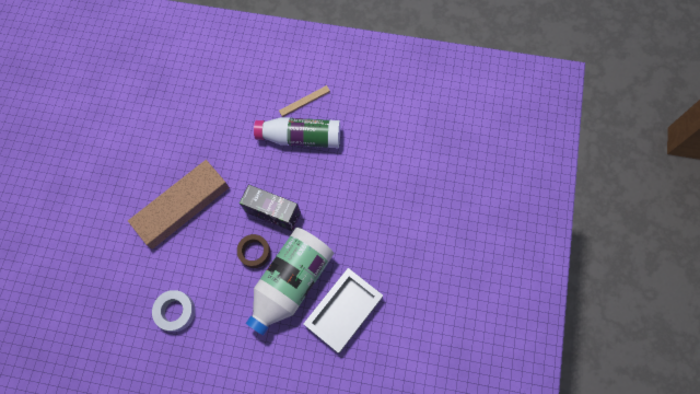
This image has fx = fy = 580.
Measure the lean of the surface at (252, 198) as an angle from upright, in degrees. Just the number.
90
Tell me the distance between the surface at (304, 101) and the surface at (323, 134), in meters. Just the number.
0.088
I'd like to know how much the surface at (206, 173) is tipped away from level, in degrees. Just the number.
0
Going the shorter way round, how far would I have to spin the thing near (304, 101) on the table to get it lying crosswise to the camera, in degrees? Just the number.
30
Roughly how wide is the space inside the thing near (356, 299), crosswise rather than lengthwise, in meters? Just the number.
0.047
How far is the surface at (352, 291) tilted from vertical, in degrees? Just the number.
89
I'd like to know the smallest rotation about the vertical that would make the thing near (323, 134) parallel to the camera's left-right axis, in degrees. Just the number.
4
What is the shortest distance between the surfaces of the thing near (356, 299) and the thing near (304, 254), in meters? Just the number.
0.019
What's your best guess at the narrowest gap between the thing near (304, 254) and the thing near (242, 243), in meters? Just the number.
0.018
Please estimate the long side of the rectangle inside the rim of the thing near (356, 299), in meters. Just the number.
0.084
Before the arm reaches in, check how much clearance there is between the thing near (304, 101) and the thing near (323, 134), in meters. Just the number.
0.016
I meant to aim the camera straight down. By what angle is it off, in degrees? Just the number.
18
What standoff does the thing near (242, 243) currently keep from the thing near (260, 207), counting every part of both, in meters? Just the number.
0.027
